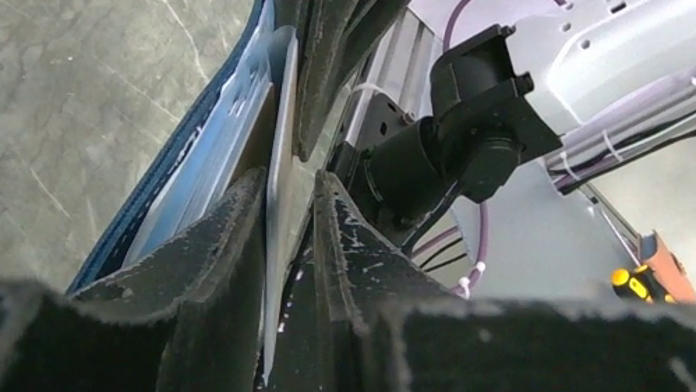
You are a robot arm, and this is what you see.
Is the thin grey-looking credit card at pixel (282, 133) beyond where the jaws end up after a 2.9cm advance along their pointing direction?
no

